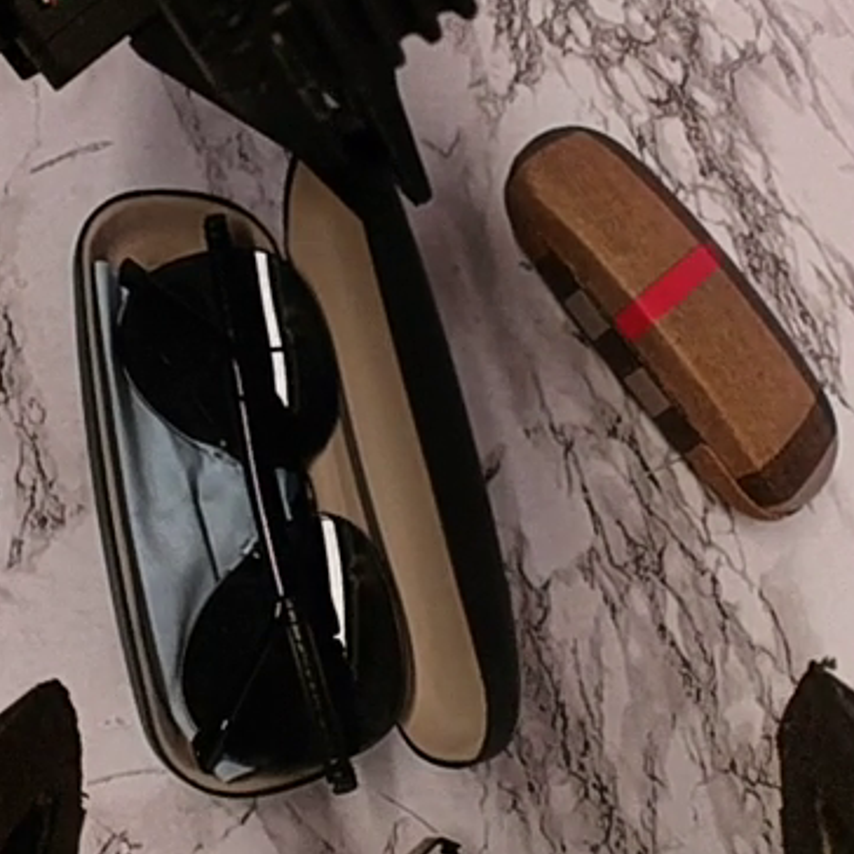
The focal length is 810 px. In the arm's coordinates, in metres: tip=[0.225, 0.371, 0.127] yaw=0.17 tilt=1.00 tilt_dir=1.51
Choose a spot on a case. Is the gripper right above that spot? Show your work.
Case: pixel (660, 301)
Where the gripper would land: (299, 742)
Gap right in the image: about 0.107 m
Gap up in the image: about 0.130 m
Image right, in the arm's axes = (cos(yaw), sin(yaw)) = (cos(0.17), sin(0.17)) = (0.986, 0.169)
Image up, in the arm's axes = (-sin(yaw), cos(yaw)) = (-0.169, 0.986)
Move = gap right * image right + gap up * image up = 0.107 * (0.986, 0.169) + 0.130 * (-0.169, 0.986) = (0.084, 0.146) m
Goal = tip + move = (0.225, 0.371) + (0.084, 0.146) = (0.309, 0.517) m
Distance to move = sqrt(0.084^2 + 0.146^2) = 0.168 m
Lined up (within 0.02 m)? 0.168 >= 0.02, so no
